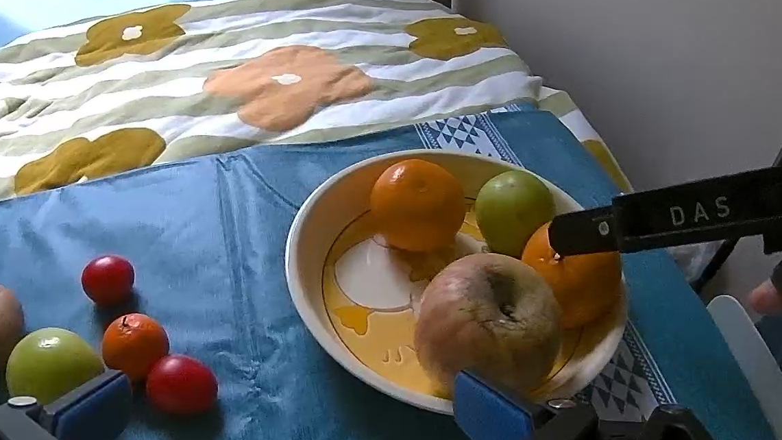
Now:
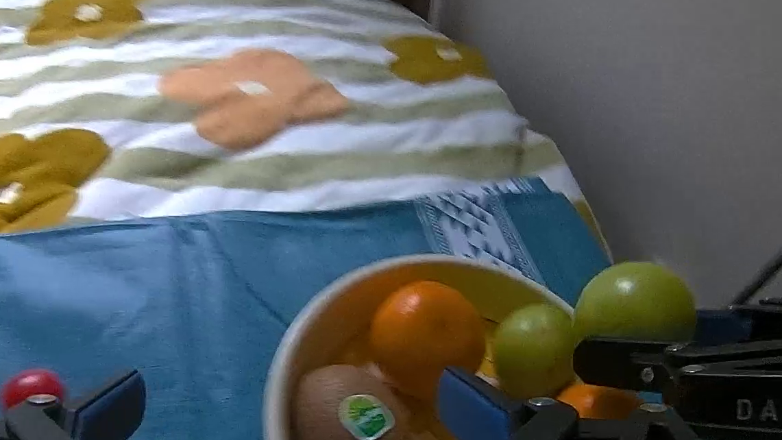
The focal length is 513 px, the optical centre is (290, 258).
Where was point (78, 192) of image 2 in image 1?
hidden
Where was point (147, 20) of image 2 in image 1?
[185, 33]
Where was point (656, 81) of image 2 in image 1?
[656, 25]
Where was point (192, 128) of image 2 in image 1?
[236, 117]
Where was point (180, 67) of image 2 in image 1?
[220, 69]
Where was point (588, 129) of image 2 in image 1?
[604, 83]
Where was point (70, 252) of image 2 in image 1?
[134, 186]
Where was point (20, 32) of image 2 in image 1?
[70, 56]
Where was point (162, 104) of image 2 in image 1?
[207, 100]
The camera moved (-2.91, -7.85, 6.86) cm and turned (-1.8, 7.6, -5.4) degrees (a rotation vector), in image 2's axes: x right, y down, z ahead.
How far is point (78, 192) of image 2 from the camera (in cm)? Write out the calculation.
Match in image 1: hidden, so can't triangulate
Depth by eye ~ 60.1 cm
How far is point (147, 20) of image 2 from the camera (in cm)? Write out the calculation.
Match in image 1: (185, 33)
Lens distortion: too large to triangulate
Depth by eye ~ 92.6 cm
